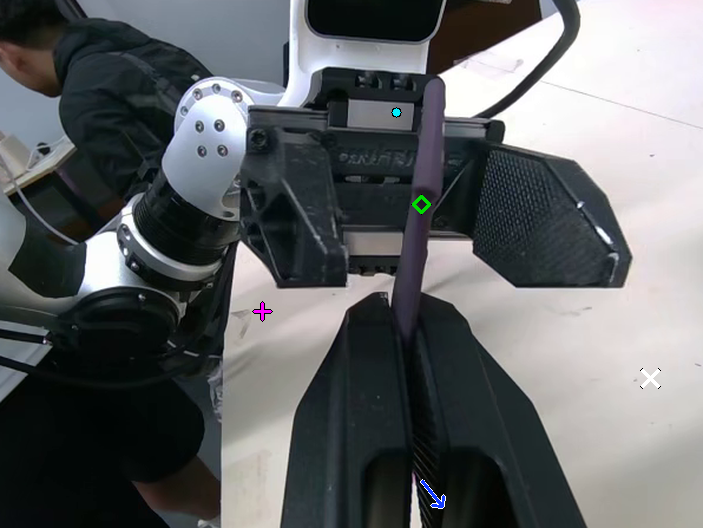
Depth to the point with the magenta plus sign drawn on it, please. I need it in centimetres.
Approximately 38.0 centimetres.
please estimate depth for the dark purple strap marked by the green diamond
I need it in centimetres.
7.7 centimetres from the camera.
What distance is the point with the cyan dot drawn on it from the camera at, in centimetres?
It's 13.5 centimetres away.
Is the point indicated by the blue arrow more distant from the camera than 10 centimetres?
no
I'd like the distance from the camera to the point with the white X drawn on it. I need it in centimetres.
It's roughly 21.0 centimetres from the lens.
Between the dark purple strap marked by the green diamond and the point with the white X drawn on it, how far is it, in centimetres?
Around 19.2 centimetres, point to point.
